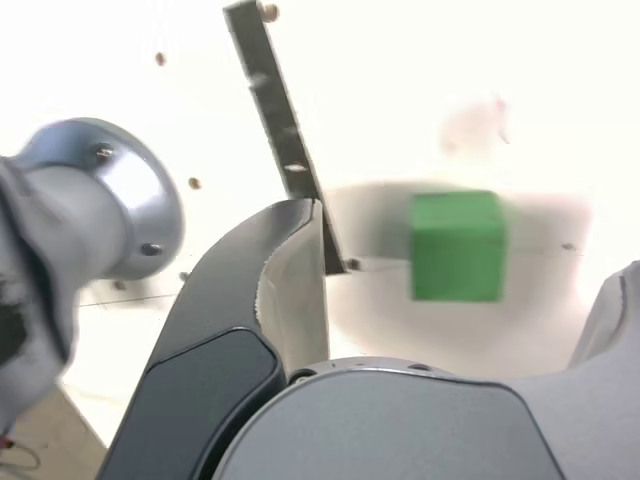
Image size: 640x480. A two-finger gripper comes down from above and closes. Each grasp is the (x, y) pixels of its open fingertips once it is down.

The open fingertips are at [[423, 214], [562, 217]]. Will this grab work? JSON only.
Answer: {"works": false, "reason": "finger_hits_object"}

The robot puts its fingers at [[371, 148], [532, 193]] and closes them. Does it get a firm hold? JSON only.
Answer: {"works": false, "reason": "slips"}

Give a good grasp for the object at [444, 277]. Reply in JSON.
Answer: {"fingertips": [[388, 235], [518, 234]]}

